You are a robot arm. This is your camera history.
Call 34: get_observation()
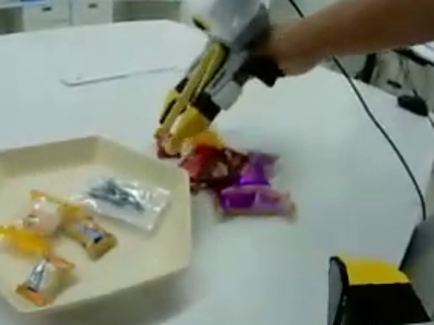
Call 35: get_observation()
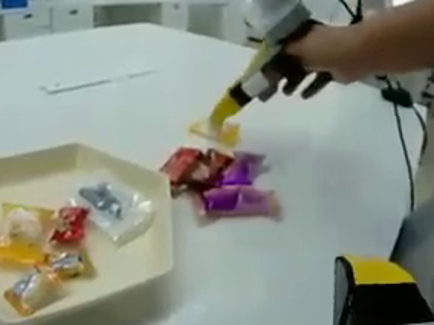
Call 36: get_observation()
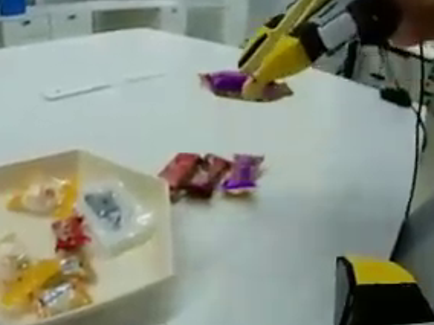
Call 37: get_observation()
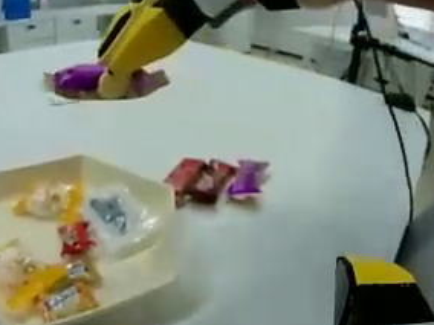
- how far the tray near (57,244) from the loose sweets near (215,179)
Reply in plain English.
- roughly 187 mm
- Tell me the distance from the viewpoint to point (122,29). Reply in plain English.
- I'd say 211 mm.
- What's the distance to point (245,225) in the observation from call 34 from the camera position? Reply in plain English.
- I'd estimate 311 mm.
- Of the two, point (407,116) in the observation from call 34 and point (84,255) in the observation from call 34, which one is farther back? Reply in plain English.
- Point (407,116) in the observation from call 34.
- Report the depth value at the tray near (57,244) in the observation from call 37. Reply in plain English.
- Maybe 254 mm.
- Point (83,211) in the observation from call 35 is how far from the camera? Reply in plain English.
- Maybe 268 mm.
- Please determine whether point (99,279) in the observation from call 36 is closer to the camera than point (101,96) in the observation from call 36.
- Yes.
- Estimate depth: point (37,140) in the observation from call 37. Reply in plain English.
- The depth is 416 mm.
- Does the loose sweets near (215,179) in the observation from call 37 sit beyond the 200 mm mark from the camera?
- Yes.
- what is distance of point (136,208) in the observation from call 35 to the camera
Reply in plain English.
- I'd say 285 mm.
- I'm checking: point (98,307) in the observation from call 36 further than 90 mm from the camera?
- Yes.
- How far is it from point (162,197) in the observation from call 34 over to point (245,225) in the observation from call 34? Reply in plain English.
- Around 85 mm, point to point.
